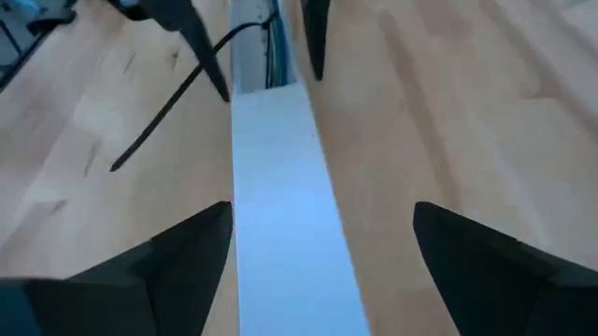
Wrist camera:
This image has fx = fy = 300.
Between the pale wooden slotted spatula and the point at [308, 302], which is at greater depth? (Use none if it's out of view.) none
Give me the direct distance from the point at [383, 244] to the ziptie at [169, 107]. Report lengths in cm. Roughly is fine. (Use none if it's out of view.) 22 cm
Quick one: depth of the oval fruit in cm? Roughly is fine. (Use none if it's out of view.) none
Distance, the point at [433, 39] to the point at [36, 194] in cm? Roughly is fine. 37 cm
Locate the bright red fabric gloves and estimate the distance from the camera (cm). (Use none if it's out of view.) none
